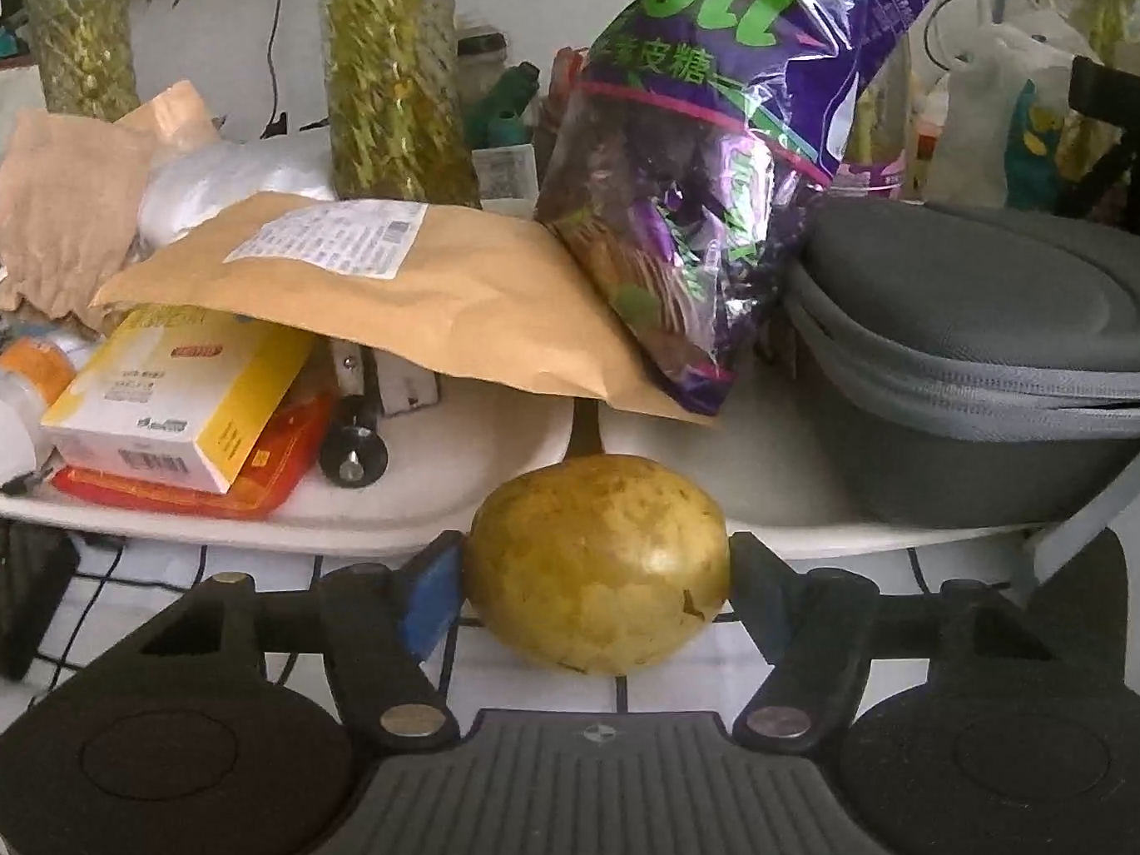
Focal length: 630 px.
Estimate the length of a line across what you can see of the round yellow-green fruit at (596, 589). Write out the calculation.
Physical size ~ 5.1 cm
Edges: (596, 455), (596, 673)
Size in pixels = 673 - 455 = 218 px
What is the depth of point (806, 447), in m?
0.194
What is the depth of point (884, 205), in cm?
21.3
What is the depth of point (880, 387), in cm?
14.6
